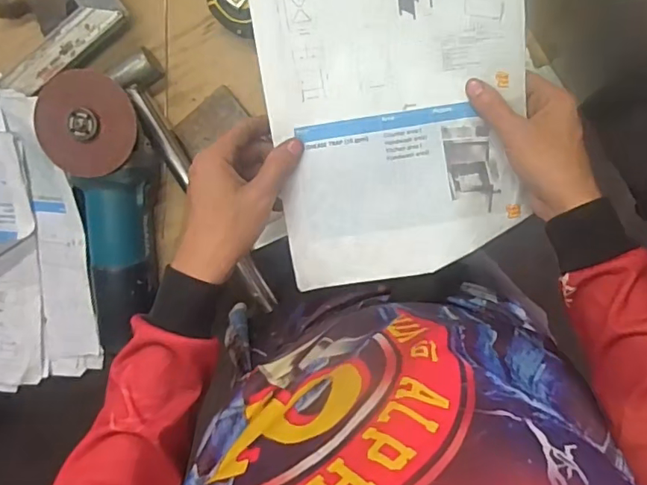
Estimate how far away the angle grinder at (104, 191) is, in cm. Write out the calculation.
Edges: (70, 69), (145, 310)
Actual size: about 25.9 cm
Size in the image = sqrt((145 - 70)^2 + (310 - 69)^2) = 252 px
Focal length: about 520 px
Distance from the camera = focal length * actual size / size in the image = 520 * 25.9 / 252 = 53.4 cm
